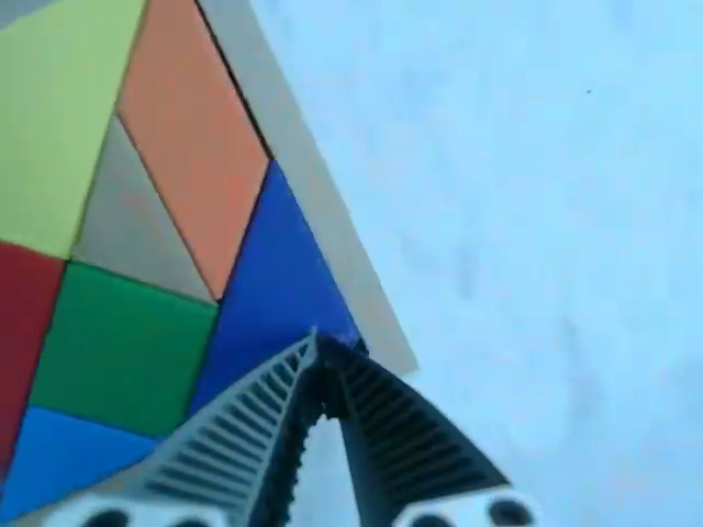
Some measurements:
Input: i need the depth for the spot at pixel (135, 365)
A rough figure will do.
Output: 120 millimeters, roughly.
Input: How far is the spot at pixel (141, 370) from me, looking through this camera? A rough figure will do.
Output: That's 120 millimeters.
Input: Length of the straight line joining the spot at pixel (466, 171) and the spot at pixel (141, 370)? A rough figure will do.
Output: Estimated: 93 millimeters.
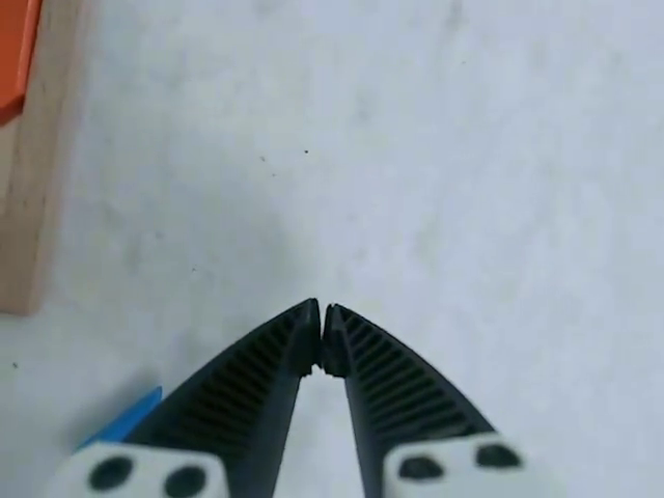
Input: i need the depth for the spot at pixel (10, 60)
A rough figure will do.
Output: 128 millimeters, roughly.
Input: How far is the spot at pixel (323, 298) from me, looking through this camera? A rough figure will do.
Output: That's 148 millimeters.
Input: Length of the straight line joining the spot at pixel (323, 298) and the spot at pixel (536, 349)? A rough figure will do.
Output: Estimated: 73 millimeters.
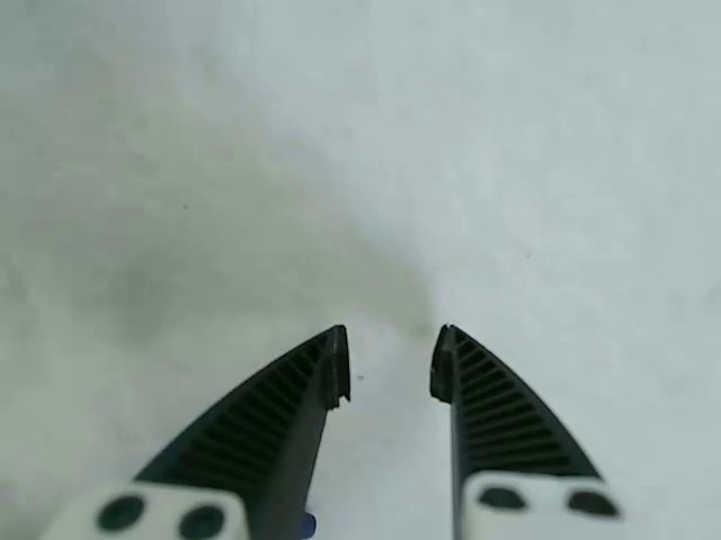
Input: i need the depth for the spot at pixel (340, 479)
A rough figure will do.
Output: 152 millimeters, roughly.
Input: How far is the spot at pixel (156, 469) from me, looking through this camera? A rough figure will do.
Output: That's 83 millimeters.
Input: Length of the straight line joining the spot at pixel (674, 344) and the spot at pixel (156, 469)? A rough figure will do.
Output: Estimated: 122 millimeters.
